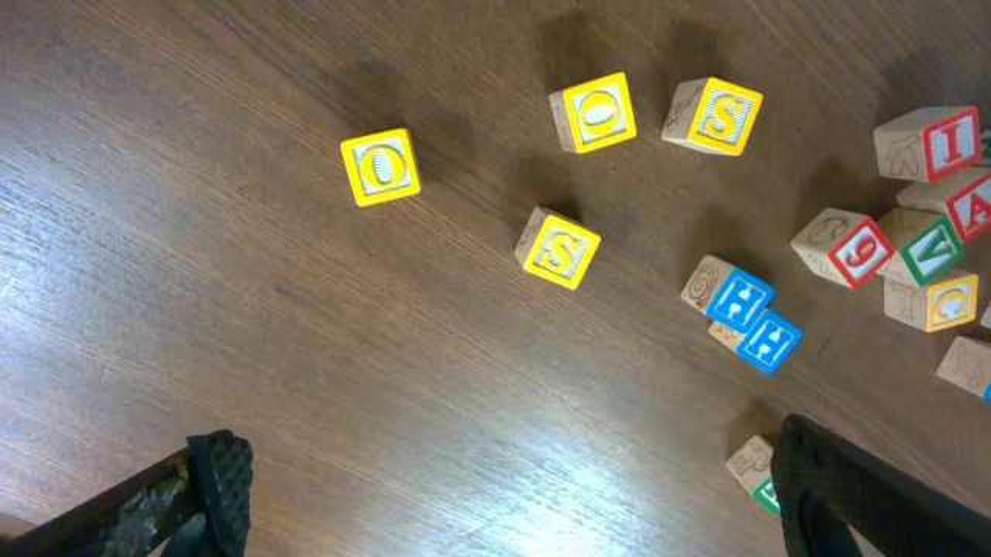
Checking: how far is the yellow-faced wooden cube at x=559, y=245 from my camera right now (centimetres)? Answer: approximately 25.0 centimetres
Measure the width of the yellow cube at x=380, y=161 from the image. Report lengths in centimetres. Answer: approximately 3.0 centimetres
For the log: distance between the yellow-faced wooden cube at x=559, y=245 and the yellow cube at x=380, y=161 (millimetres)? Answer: approximately 94 millimetres
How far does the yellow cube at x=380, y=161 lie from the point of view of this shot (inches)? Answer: approximately 9.0 inches
